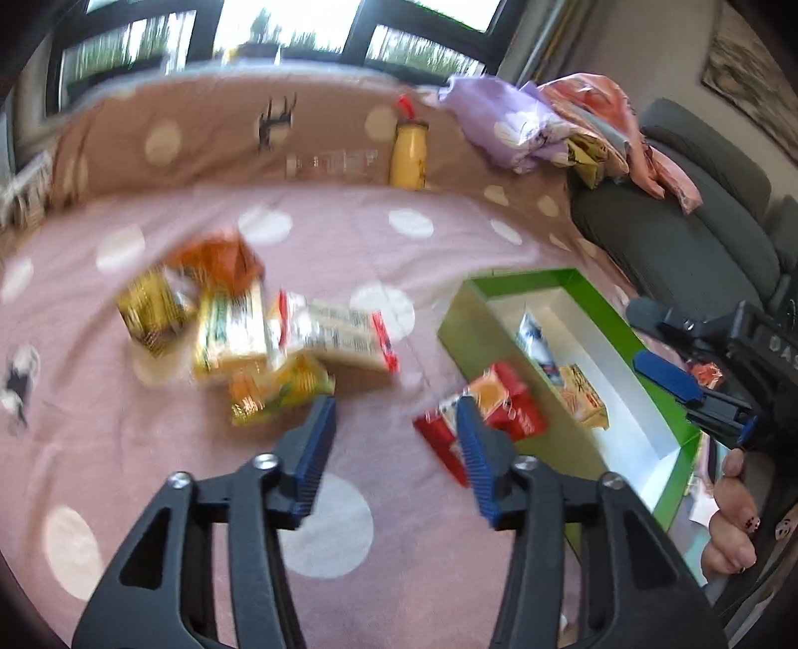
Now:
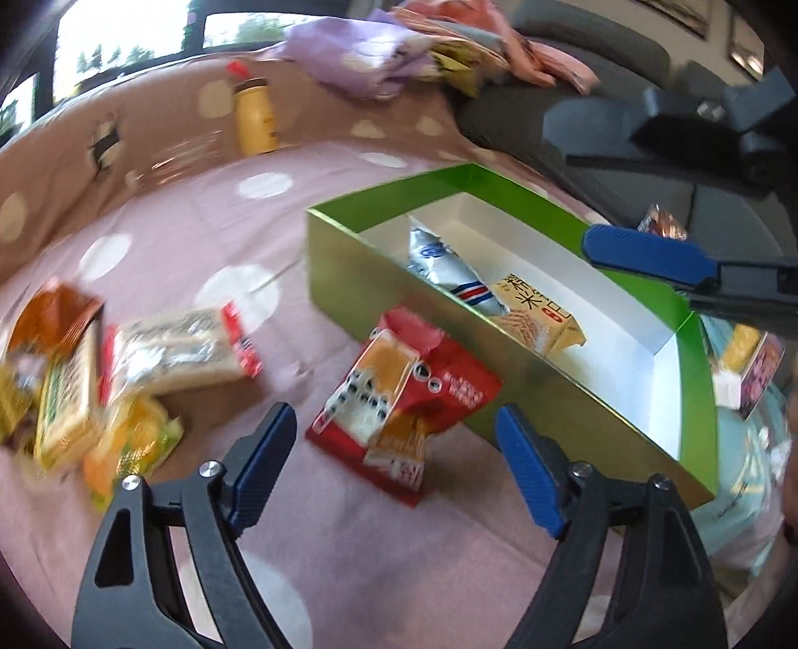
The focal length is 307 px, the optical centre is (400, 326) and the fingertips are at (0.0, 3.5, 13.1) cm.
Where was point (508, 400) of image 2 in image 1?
[548, 440]
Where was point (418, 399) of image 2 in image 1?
[500, 419]
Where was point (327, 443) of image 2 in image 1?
[431, 429]
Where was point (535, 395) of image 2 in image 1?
[564, 443]
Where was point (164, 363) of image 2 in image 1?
[336, 339]
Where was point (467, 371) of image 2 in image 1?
[531, 413]
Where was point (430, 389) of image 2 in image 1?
[508, 416]
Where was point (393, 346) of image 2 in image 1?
[495, 384]
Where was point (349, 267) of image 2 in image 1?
[475, 324]
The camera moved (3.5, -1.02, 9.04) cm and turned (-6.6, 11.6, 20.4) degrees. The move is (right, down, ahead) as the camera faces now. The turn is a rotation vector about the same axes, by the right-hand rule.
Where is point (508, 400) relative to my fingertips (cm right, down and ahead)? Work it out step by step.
Match in image 1: (548, 440)
Lens distortion: too large to triangulate
Depth: about 13.8 cm
Right of the camera: about 5.2 cm
Down from the camera: about 3.5 cm
Offset = (right, down, depth) - fingertips = (5.2, 3.5, 13.8) - (0.0, 3.5, 13.1) = (5.2, 0.0, 0.7) cm
Would the fingertips close on that exact spot? no
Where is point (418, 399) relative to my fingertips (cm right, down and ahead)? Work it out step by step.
Match in image 1: (500, 419)
Lens distortion: too large to triangulate
Depth: about 12.5 cm
Right of the camera = (x - centre x) * depth / focal length = (418 - 400) * 12.5 / 307 = 0.7 cm
Down from the camera = (y - centre y) * depth / focal length = (399 - 326) * 12.5 / 307 = 3.0 cm
Offset = (right, down, depth) - fingertips = (0.7, 3.0, 12.5) - (0.0, 3.5, 13.1) = (0.7, -0.5, -0.6) cm
Would the fingertips close on that exact spot? yes
